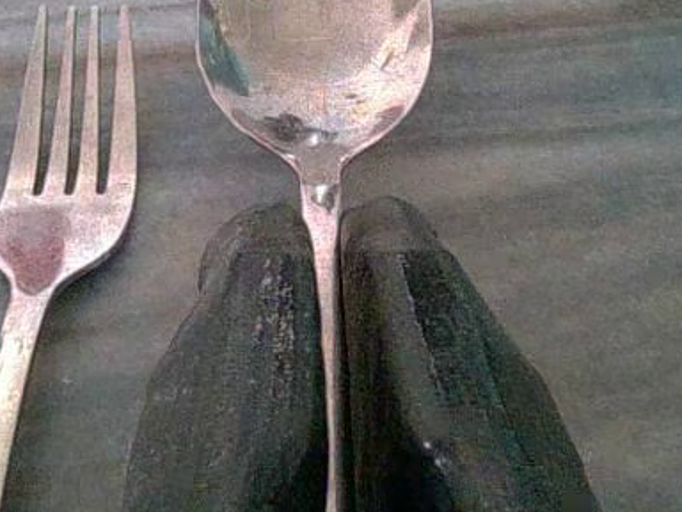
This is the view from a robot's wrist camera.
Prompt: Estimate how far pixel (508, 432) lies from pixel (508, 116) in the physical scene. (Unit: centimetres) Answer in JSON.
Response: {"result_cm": 9.3}

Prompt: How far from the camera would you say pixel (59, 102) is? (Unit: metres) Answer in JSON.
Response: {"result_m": 0.138}

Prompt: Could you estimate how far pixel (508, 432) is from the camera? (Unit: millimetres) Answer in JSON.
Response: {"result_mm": 64}

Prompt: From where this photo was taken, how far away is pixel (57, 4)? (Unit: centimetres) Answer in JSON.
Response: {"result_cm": 16.2}

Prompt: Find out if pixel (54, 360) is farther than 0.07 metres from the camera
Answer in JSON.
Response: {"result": true}

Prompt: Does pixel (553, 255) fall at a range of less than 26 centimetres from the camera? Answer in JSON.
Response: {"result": true}

